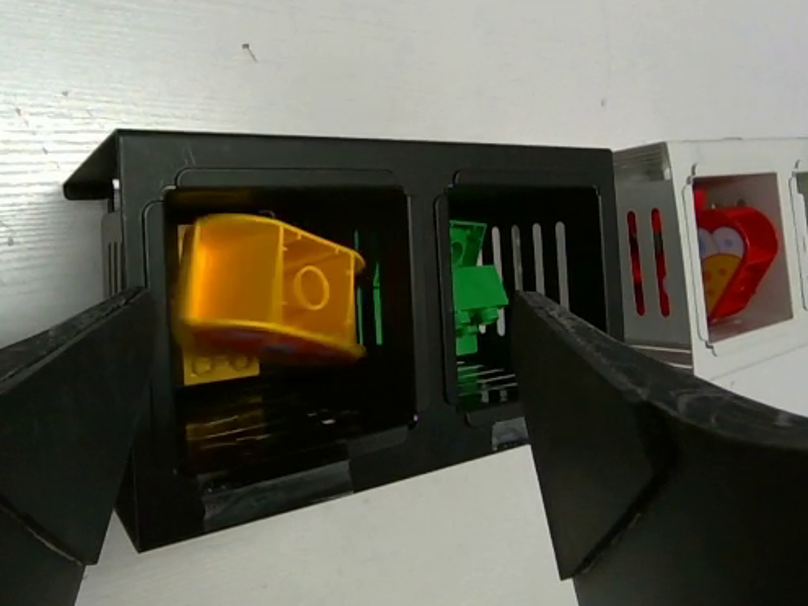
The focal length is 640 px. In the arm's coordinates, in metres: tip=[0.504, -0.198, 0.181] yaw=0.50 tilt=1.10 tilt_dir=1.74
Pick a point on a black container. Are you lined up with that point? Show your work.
Black container: at (230, 453)
Going straight down, the gripper lands at: (262, 305)
Offset right in the picture ~ -0.006 m
Offset up in the picture ~ -0.042 m
Picture right, in the arm's axes = (cos(yaw), sin(yaw)) = (cos(0.50), sin(0.50)) = (0.878, 0.479)
Picture up, in the arm's axes = (-sin(yaw), cos(yaw)) = (-0.479, 0.878)
Move = offset right * picture right + offset up * picture up = -0.006 * (0.878, 0.479) + (-0.042) * (-0.479, 0.878) = (0.015, -0.040) m
Target = tip + move = (0.504, -0.198) + (0.015, -0.040) = (0.519, -0.238) m
Length of the move = sqrt(0.015**2 + (-0.040)**2) = 0.043 m
Lined up (within 0.02 m)? 0.043 >= 0.02, so no
